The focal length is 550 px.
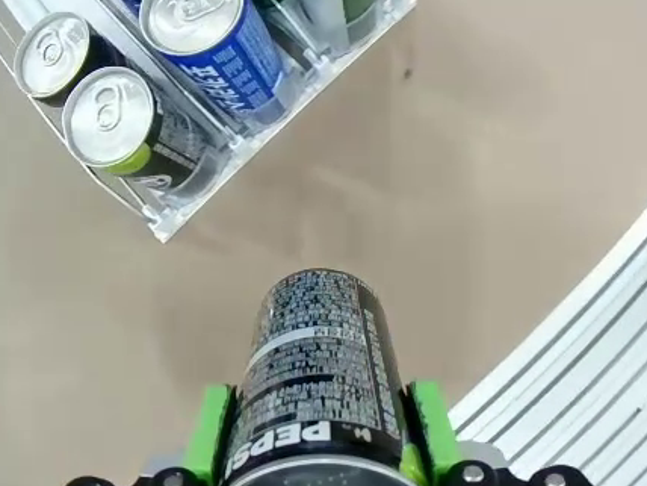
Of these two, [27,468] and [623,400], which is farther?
[623,400]

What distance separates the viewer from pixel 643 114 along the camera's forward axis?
0.344 m

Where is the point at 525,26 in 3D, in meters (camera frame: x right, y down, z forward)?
(0.147, -0.157, 0.356)

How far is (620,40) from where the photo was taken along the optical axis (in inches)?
13.69

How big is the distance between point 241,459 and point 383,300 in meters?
0.259

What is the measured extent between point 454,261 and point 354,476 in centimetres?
27.1

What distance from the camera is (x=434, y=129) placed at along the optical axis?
0.360 meters

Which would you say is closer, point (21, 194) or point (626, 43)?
point (626, 43)

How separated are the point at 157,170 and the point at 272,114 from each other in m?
0.093

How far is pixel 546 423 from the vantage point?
0.464 metres

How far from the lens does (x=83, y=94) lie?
0.255 m

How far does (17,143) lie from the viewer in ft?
1.300

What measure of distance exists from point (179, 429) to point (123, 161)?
210 millimetres

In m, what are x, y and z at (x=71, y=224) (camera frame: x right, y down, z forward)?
(-0.193, -0.014, 0.386)

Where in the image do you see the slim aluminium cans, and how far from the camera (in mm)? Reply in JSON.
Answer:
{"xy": [189, 8], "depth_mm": 233}

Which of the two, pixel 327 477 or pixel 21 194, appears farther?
pixel 21 194

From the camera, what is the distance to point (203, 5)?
0.233m

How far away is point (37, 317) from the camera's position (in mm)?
386
